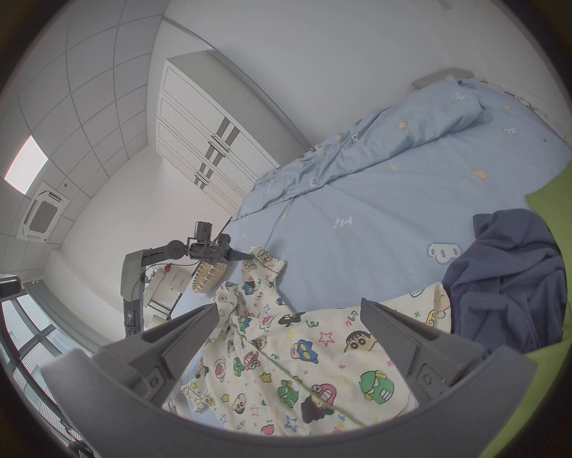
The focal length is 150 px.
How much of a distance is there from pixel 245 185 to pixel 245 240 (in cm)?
115.7

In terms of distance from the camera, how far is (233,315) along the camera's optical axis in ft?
1.236

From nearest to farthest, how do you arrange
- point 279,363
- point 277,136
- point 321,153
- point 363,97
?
1. point 279,363
2. point 321,153
3. point 363,97
4. point 277,136

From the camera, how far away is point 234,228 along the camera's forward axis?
113.2cm

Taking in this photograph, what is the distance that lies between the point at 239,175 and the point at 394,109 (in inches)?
61.52

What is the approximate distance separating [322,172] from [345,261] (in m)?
0.403

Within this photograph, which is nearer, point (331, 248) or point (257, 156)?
point (331, 248)

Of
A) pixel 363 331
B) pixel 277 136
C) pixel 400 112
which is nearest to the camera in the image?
pixel 363 331

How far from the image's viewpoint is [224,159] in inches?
59.06

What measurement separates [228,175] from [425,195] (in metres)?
1.847

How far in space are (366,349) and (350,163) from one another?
20.00 inches

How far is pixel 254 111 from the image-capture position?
3.954 ft

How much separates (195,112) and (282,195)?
1.285m

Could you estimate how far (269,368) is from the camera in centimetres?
22.1

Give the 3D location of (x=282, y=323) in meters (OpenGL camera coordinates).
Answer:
(-0.006, -0.177, -0.265)

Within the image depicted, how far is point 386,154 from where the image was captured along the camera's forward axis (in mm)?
387

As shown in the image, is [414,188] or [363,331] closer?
[363,331]

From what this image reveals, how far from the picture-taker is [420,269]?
0.179 metres

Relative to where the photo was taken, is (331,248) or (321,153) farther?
(321,153)

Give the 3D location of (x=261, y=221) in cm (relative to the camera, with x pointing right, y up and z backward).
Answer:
(-12.9, 3.8, -79.4)

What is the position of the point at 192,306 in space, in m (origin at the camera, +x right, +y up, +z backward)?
(-0.525, -0.428, -0.723)

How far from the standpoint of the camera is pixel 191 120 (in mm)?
1193

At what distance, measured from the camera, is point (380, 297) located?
19.9cm
